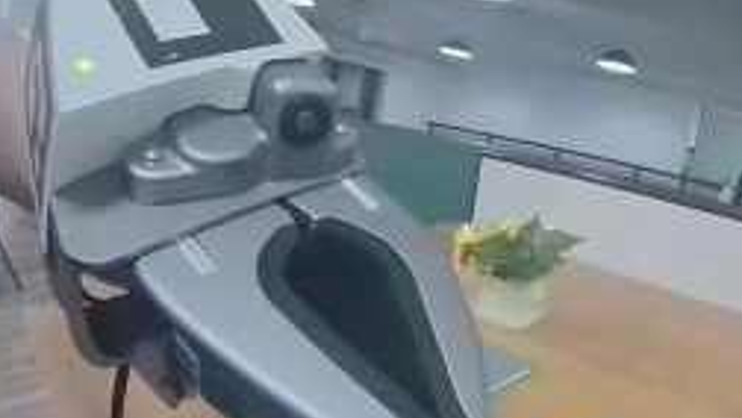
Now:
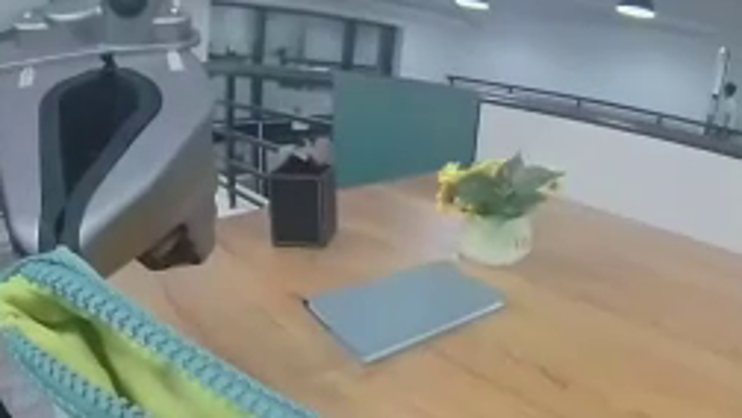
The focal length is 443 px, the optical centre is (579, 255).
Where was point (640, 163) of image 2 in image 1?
[643, 223]
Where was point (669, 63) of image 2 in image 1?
[646, 116]
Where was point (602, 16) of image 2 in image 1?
[581, 69]
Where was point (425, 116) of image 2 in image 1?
[426, 169]
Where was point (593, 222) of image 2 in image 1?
[597, 282]
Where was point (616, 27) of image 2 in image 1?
[595, 81]
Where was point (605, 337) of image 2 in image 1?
[633, 405]
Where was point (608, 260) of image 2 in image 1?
[619, 323]
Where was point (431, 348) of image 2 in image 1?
out of view
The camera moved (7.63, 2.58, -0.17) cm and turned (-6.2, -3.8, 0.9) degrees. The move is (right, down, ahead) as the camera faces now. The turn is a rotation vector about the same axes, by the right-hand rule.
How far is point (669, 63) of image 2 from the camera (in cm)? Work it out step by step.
Match in image 1: (646, 116)
Lens distortion: too large to triangulate
Depth ≈ 521.8 cm
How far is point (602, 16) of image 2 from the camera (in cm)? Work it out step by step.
Match in image 1: (581, 69)
Lens distortion: too large to triangulate
Depth ≈ 527.9 cm
